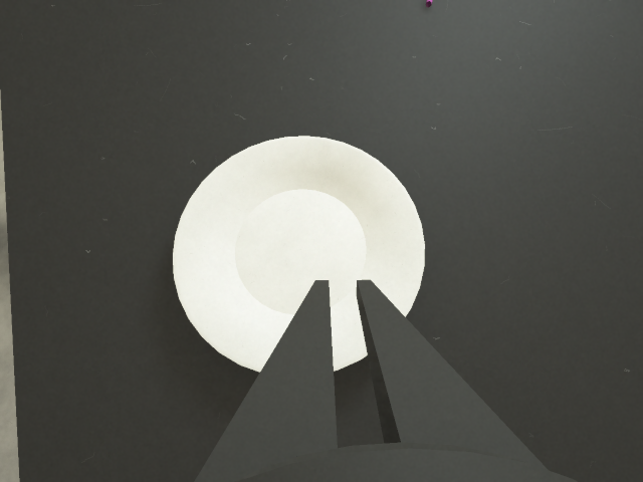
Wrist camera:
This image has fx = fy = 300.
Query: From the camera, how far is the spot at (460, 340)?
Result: 204mm
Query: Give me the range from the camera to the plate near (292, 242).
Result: 226mm
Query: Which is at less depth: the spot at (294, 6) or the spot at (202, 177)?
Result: the spot at (202, 177)
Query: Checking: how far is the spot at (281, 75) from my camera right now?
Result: 285mm
